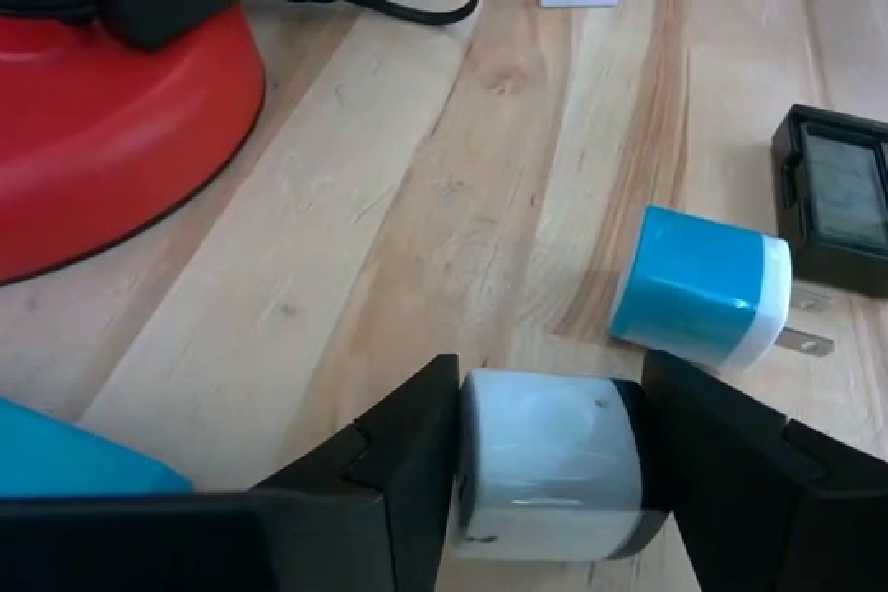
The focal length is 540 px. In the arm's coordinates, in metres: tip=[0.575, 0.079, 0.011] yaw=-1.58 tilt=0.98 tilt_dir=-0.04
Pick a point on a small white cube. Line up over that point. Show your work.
Small white cube: pixel (541, 453)
Where the gripper would land: (567, 383)
Offset right in the picture ≈ -0.007 m
Offset up in the picture ≈ -0.019 m
Picture right, in the arm's axes = (cos(yaw), sin(yaw)) = (cos(-1.58), sin(-1.58)) = (-0.009, -1.000)
Picture up, in the arm's axes = (-sin(yaw), cos(yaw)) = (1.000, -0.009)
Move = offset right · picture right + offset up · picture up = -0.007 · (-0.009, -1.000) + (-0.019) · (1.000, -0.009) = (-0.019, 0.007) m
Target = tip + move = (0.575, 0.079) + (-0.019, 0.007) = (0.556, 0.086) m
Distance to move = √((-0.019)² + 0.007²) = 0.02025 m
Lined up already (within 0.02 m)? 0.02025 ≥ 0.02, so no
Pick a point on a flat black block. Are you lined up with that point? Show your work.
Flat black block: pixel (849, 198)
Where the gripper would land: (567, 383)
Offset right in the picture ≈ 0.088 m
Offset up in the picture ≈ 0.066 m
Picture right, in the arm's axes = (cos(yaw), sin(yaw)) = (cos(-1.58), sin(-1.58)) = (-0.009, -1.000)
Picture up, in the arm's axes = (-sin(yaw), cos(yaw)) = (1.000, -0.009)
Move = offset right · picture right + offset up · picture up = 0.088 · (-0.009, -1.000) + 0.066 · (1.000, -0.009) = (0.065, -0.089) m
Target = tip + move = (0.575, 0.079) + (0.065, -0.089) = (0.640, -0.010) m
Distance to move = √(0.065² + (-0.089)²) = 0.110 m
Lined up (within 0.02 m)? 0.110 ≥ 0.02, so no
